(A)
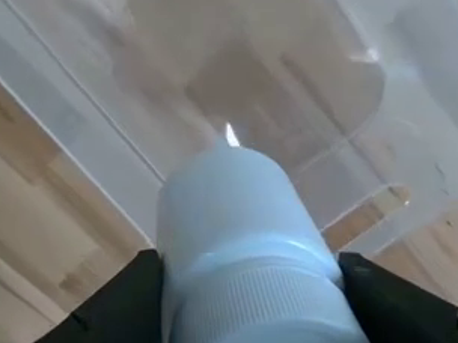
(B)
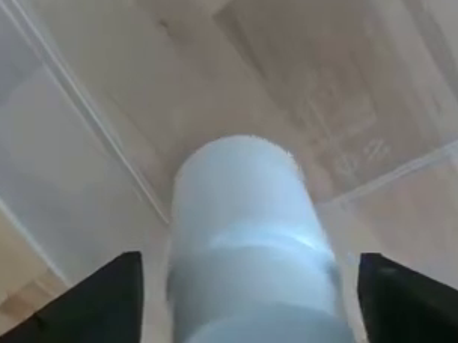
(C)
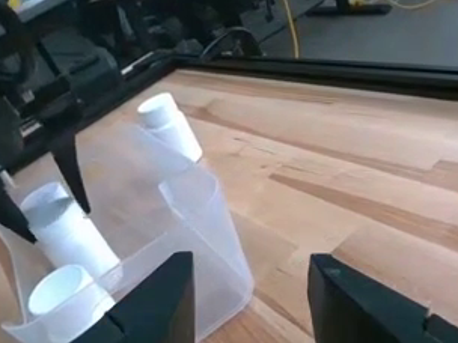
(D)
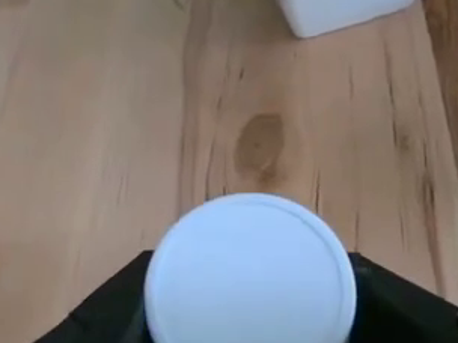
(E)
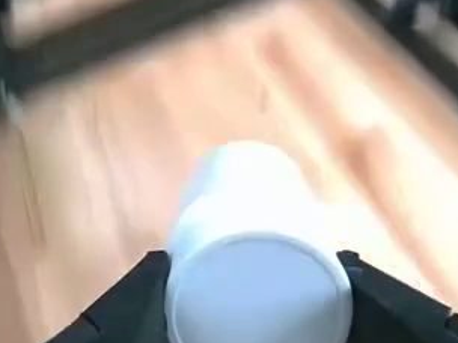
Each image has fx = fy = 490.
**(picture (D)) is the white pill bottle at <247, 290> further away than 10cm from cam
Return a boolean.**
False

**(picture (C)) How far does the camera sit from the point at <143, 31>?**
Its depth is about 285.6cm.

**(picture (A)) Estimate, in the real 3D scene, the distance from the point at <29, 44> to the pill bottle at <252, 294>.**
Looks like 19.1cm.

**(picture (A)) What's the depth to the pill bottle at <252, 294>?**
I'd say 7.6cm.

